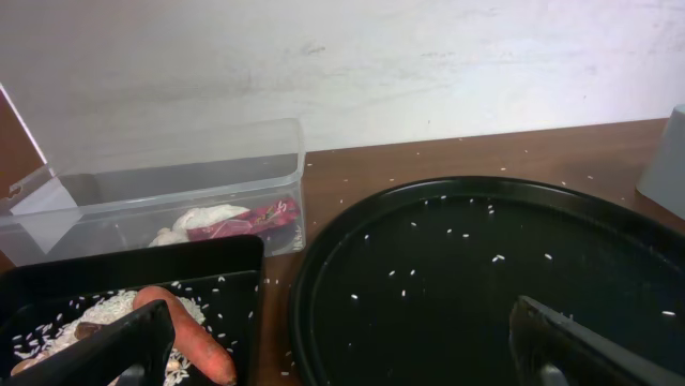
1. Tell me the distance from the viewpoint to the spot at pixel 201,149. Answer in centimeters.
54.2 centimetres.
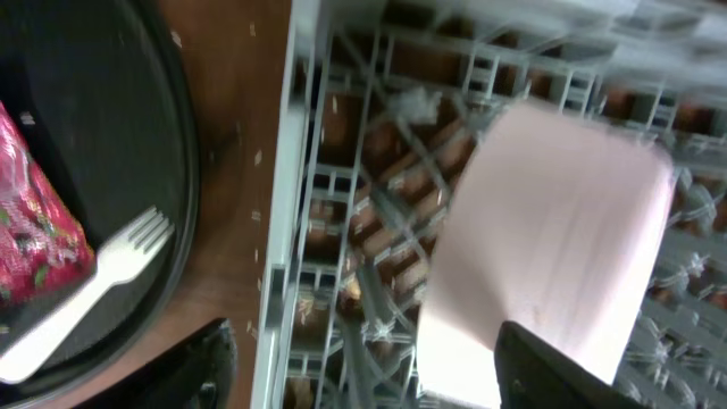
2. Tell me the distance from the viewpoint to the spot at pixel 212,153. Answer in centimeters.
24.0 centimetres.
